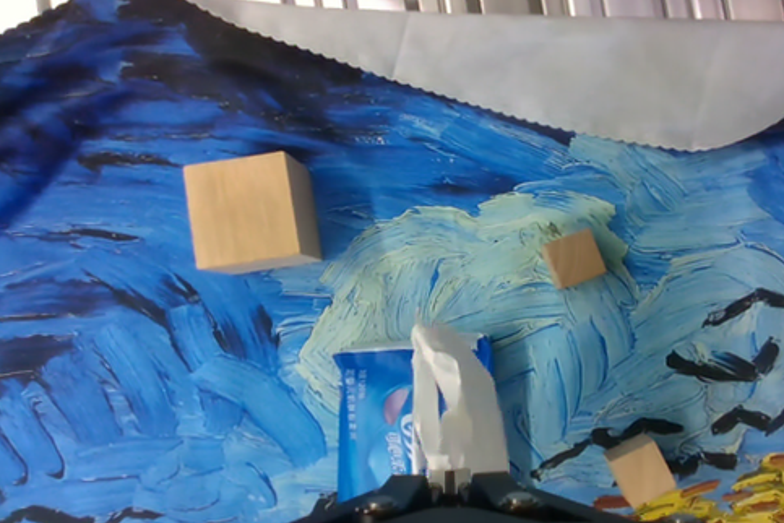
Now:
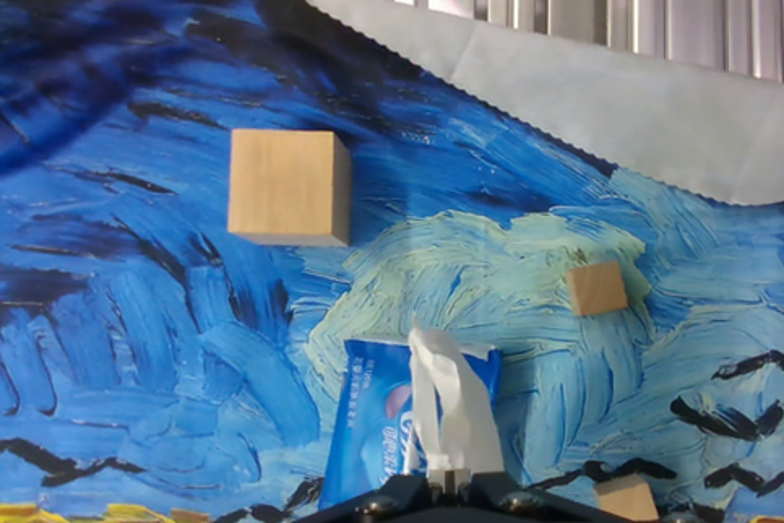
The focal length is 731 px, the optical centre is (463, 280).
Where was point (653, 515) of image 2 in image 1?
[664, 473]
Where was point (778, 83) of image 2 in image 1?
[720, 21]
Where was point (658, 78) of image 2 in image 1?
[598, 37]
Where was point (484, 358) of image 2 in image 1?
[474, 347]
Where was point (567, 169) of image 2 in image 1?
[525, 145]
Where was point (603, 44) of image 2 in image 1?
[539, 13]
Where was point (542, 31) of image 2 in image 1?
[476, 11]
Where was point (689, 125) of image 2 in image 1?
[638, 80]
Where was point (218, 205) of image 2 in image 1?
[184, 243]
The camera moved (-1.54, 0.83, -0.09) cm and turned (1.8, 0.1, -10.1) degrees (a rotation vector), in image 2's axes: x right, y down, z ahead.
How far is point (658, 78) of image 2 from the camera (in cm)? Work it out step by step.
Same point in image 1: (598, 37)
Lens distortion: small
With the camera's turn undone = (598, 37) rotated by (-1.8, -0.1, 10.1) degrees = (634, 89)
Disparity in x = 634 - 658 = -24 px
Pixels from centre = 634 - 463 = 171 px
Depth = (focal length * move right - pixels from centre * move ahead) / disparity = (731 * (-1.54) - 171 * (-0.09)) / (-24) = (-1125.74 - (-15.39)) / (-24) = -1110.35 / (-24) = 46.3 cm
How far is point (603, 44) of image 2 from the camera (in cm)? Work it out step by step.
Same point in image 1: (539, 13)
Lens distortion: small
With the camera's turn undone = (539, 13) rotated by (-1.8, -0.1, 10.1) degrees = (580, 56)
Disparity in x = 580 - 603 = -23 px
Pixels from centre = 580 - 463 = 117 px
Depth = (focal length * move right - pixels from centre * move ahead) / disparity = (731 * (-1.54) - 117 * (-0.09)) / (-23) = (-1125.74 - (-10.53)) / (-23) = -1115.21 / (-23) = 48.5 cm
